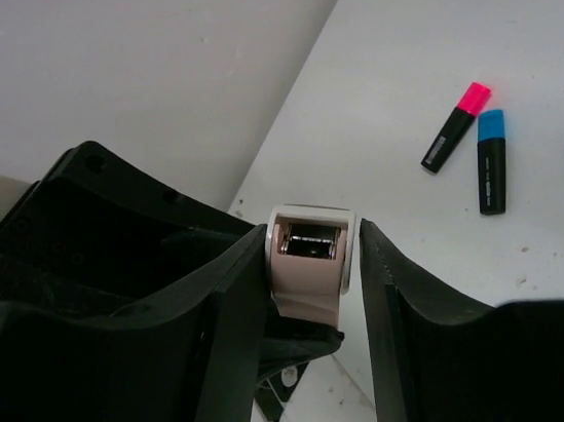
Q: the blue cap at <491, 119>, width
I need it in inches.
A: I'd say 1 in.
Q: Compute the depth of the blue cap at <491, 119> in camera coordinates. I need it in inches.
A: The camera is 16 in from the blue cap at <491, 119>.
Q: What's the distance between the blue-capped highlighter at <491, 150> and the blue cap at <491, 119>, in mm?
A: About 34 mm apart.
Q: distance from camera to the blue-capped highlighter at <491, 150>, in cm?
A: Looks like 39 cm.
